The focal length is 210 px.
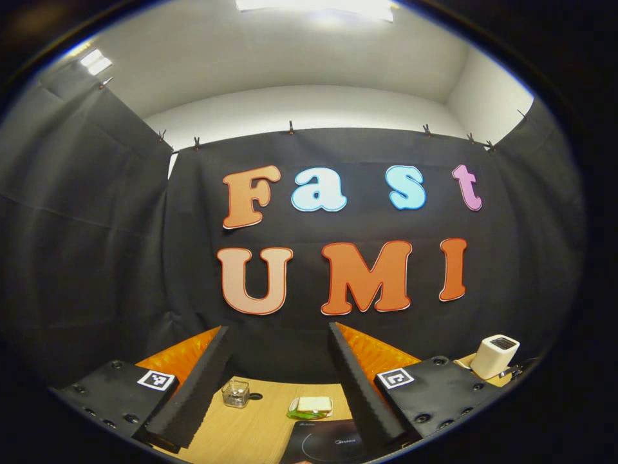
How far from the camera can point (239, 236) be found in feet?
2.54

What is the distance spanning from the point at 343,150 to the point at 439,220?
53.0 centimetres

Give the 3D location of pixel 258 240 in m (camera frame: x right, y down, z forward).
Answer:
(-0.192, 0.038, 0.767)

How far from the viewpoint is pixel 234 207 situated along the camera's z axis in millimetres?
802

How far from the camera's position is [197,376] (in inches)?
2.47

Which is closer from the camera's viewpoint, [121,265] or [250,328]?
[121,265]

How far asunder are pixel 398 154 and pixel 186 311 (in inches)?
49.07

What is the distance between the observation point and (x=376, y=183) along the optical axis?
786 mm

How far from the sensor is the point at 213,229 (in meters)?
0.79

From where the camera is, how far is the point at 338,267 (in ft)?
2.37

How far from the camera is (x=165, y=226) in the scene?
78.5 cm

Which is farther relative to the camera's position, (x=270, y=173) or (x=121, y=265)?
(x=270, y=173)

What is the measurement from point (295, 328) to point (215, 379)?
69.0 cm

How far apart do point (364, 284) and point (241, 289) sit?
46.6 centimetres

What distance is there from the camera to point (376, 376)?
0.07 m

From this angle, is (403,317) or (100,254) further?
(403,317)

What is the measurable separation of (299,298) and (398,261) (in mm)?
401

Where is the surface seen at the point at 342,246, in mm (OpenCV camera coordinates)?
(124, 59, 739)

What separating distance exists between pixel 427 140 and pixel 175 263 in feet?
4.60

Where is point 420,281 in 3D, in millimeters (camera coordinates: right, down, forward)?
(443, 211, 699)

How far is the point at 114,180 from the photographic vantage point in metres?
0.48
